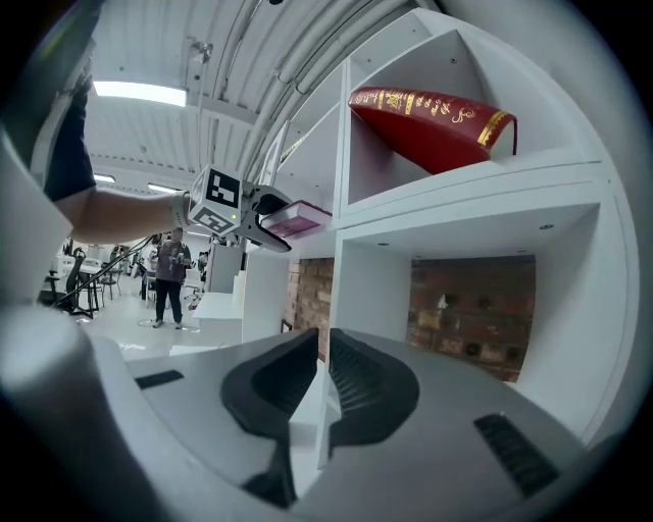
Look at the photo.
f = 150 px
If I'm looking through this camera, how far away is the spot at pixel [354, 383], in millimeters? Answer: That's 77 mm.
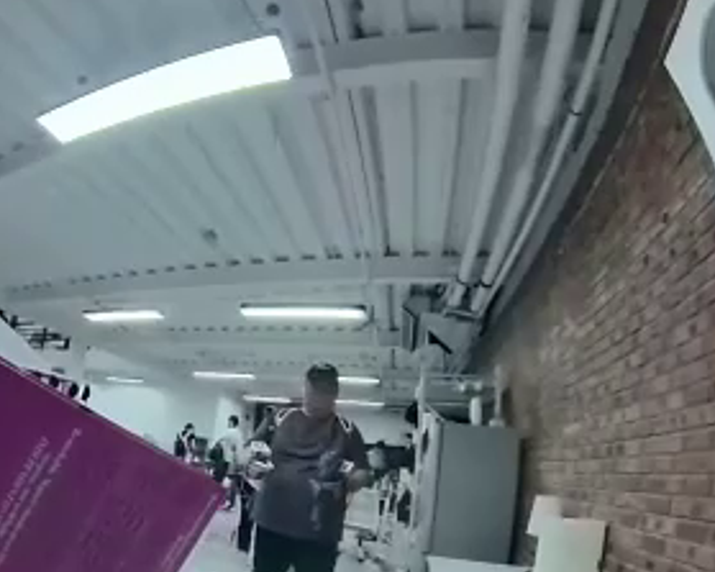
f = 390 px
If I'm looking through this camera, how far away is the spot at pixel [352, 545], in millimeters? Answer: That's 4168 mm.
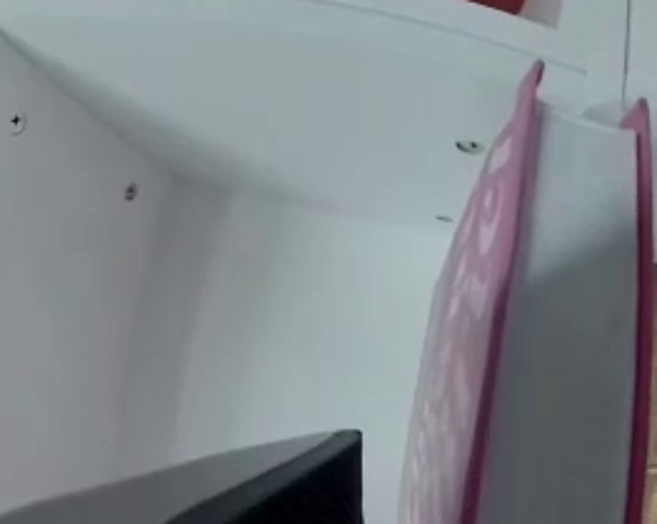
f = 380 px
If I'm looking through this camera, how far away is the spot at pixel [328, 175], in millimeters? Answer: That's 274 mm.
